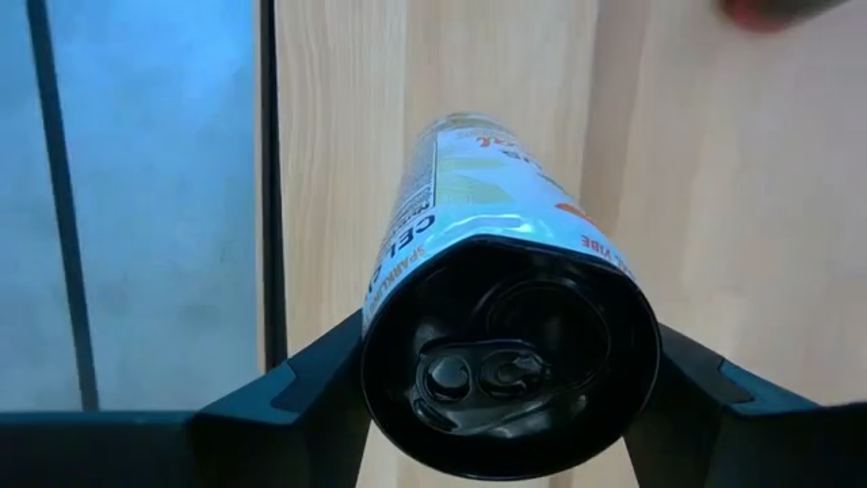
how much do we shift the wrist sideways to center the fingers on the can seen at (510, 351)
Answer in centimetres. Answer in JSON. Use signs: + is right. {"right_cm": 0.3}
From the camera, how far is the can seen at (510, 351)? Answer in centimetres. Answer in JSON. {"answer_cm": 7.6}
